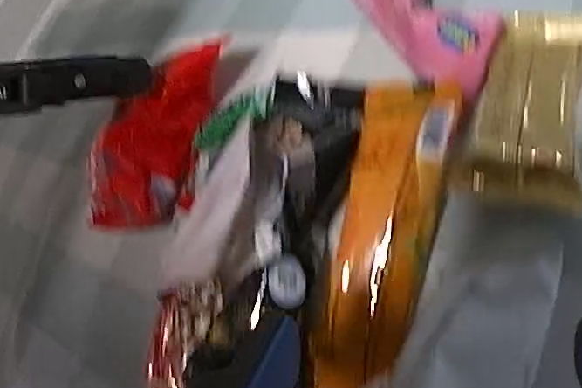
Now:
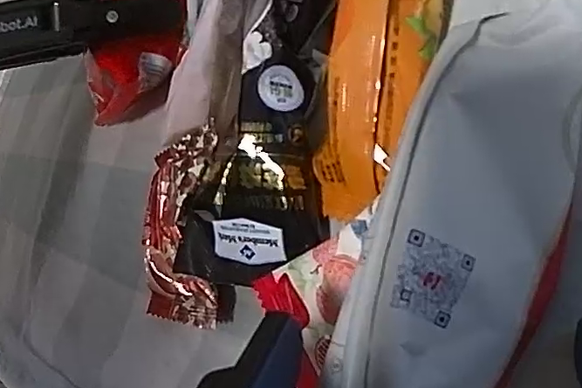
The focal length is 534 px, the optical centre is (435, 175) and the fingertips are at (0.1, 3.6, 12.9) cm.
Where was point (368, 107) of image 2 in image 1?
[364, 303]
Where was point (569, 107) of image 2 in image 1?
[532, 355]
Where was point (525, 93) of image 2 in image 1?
[498, 345]
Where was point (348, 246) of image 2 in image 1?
out of view
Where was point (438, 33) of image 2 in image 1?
[427, 251]
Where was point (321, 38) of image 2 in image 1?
[323, 221]
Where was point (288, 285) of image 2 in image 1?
out of view
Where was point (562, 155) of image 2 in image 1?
out of view
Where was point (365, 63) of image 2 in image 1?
[364, 265]
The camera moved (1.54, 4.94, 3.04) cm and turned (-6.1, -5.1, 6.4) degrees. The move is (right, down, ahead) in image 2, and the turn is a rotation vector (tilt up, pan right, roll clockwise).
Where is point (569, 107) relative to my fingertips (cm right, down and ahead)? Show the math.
Same point in image 1: (532, 355)
Lens distortion: small
Corrected for the turn = (532, 355) rotated by (6.1, 5.1, -6.4) degrees = (595, 283)
Disparity in y = 283 - 107 = 176 px
Pixels from centre = 283 - 175 = 108 px
Depth = (focal length × move down - pixels from centre × move ahead) / disparity = (534 × 4.94 - 108 × 3.04) / 176 = (2637.96 - 328.32) / 176 = 2309.64 / 176 = 13.1 cm
Right of the camera = (x - centre x) × depth / focal length = (569 - 435) × 13.1 / 534 = 3.3 cm
Down from the camera = (y - centre y) × depth / focal length = (107 - 175) × 13.1 / 534 = -1.7 cm
Offset = (right, down, depth) - fingertips = (3.3, -1.7, 13.1) - (0.1, 3.6, 12.9) = (3.2, -5.3, 0.2) cm
If I closed now, would that point be between the fingertips? no
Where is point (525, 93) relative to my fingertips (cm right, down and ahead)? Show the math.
Same point in image 1: (498, 345)
Lens distortion: small
Corrected for the turn = (498, 345) rotated by (6.1, 5.1, -6.4) degrees = (560, 276)
Disparity in y = 276 - 93 = 183 px
Pixels from centre = 276 - 175 = 101 px
Depth = (focal length × move down - pixels from centre × move ahead) / disparity = (534 × 4.94 - 101 × 3.04) / 183 = (2637.96 - 307.04) / 183 = 2330.92 / 183 = 12.7 cm
Right of the camera = (x - centre x) × depth / focal length = (525 - 435) × 12.7 / 534 = 2.1 cm
Down from the camera = (y - centre y) × depth / focal length = (93 - 175) × 12.7 / 534 = -2.0 cm
Offset = (right, down, depth) - fingertips = (2.1, -2.0, 12.7) - (0.1, 3.6, 12.9) = (2.0, -5.6, -0.2) cm
If I closed now, would that point be between the fingertips? no
